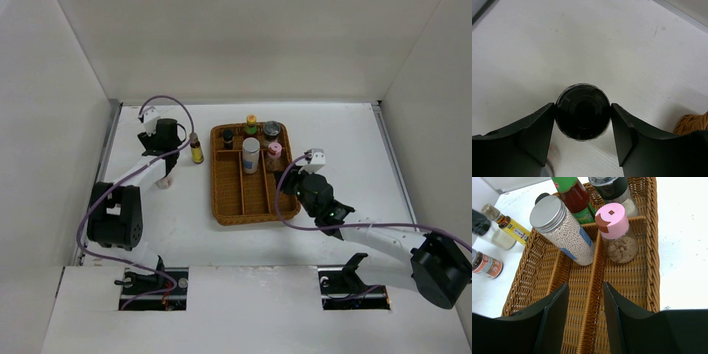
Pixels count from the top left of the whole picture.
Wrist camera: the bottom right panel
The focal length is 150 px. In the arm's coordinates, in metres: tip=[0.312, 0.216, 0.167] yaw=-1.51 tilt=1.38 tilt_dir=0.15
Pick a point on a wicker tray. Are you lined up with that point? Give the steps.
Wicker tray: pixel (650, 250)
Going straight down, the gripper lands at: (620, 311)
Offset right in the picture ≈ 0.072 m
Offset up in the picture ≈ 0.076 m
Picture right, in the arm's axes = (cos(yaw), sin(yaw)) = (cos(-1.51), sin(-1.51)) = (0.061, -0.998)
Picture up, in the arm's axes = (-sin(yaw), cos(yaw)) = (0.998, 0.061)
Move = offset right × picture right + offset up × picture up = 0.072 × (0.061, -0.998) + 0.076 × (0.998, 0.061) = (0.080, -0.067) m
Target = tip + move = (0.312, 0.216) + (0.080, -0.067) = (0.392, 0.149) m
Distance to move = √(0.080² + (-0.067)²) = 0.104 m
Lined up (within 0.02 m)? 0.104 ≥ 0.02, so no
